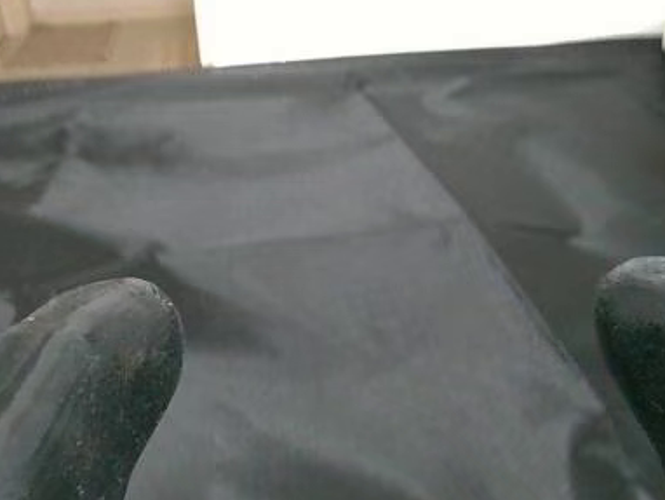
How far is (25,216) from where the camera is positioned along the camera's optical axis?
353 millimetres

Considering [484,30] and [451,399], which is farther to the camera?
[484,30]

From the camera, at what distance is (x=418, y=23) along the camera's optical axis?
59.6 cm

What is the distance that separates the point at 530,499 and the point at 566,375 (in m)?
0.06

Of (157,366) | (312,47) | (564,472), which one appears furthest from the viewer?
(312,47)

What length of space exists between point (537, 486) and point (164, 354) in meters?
0.14

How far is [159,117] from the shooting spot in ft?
1.46

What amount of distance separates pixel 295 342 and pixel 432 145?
0.635 feet

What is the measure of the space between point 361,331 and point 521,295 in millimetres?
69

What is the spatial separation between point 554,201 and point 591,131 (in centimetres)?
10.5

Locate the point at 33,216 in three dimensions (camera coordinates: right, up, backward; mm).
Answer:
(-149, 16, -353)

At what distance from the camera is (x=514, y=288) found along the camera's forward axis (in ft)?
0.96

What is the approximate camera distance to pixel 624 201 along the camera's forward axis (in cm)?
36.1

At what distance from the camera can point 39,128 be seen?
43.5cm

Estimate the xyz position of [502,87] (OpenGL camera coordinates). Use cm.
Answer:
(12.1, 11.5, -50.5)

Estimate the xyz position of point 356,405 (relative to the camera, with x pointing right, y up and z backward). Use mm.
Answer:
(8, -52, -236)

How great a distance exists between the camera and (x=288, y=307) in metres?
0.28

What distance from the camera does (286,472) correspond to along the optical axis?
0.699ft

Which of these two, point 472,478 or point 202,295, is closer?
point 472,478

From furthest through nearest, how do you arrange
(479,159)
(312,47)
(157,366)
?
(312,47)
(479,159)
(157,366)

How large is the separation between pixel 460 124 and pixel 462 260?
163mm

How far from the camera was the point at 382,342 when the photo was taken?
264 millimetres
